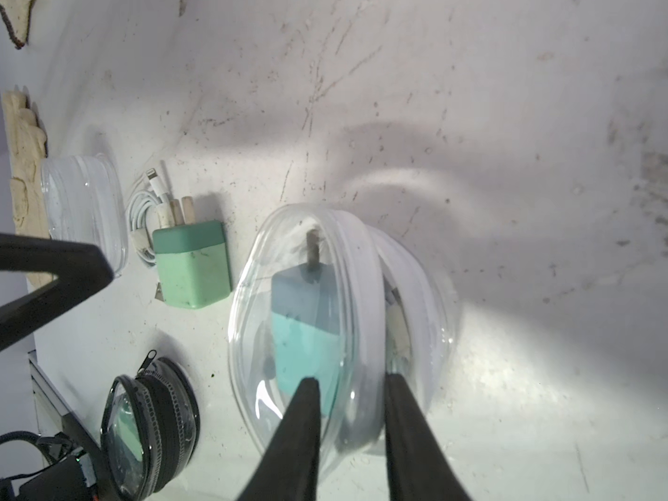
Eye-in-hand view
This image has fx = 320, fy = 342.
Which way, and how far, should the hand shift sideways to be centered on the loose mint adapter located at (192, 269)? Report lengths in millimeters. Roughly is fine.
89 mm to the left.

I need the approach-axis distance from the fingertips to the loose mint adapter located at (192, 269). Report lengths in millimeters. Roughly is fine.
84 mm.

